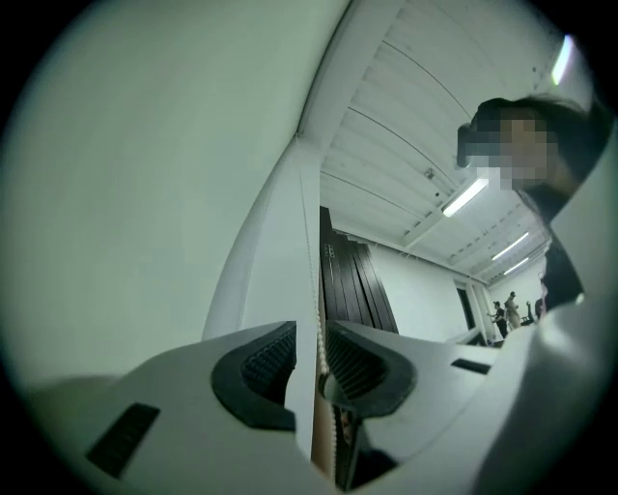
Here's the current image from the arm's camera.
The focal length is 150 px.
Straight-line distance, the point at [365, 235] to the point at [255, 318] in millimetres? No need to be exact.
2087 mm
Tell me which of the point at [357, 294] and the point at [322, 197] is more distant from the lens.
the point at [322, 197]
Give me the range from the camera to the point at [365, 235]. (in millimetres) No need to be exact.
2097 mm
